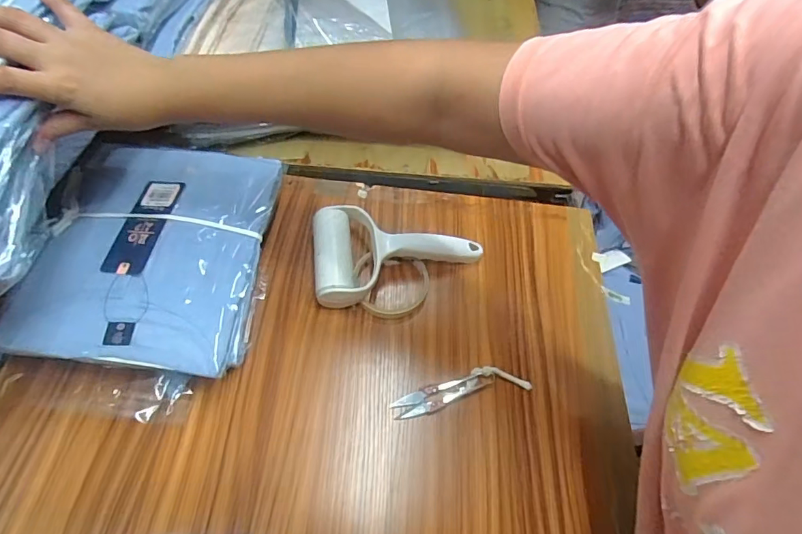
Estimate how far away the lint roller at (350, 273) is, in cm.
52.9
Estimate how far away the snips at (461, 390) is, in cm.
46.5
